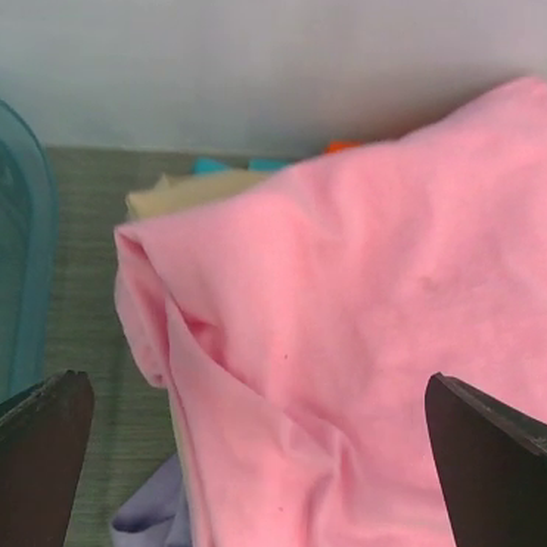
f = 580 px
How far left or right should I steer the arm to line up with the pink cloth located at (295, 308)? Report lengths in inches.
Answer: right 0.5 inches
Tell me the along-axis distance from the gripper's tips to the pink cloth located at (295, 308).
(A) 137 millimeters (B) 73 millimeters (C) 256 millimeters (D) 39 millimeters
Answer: B
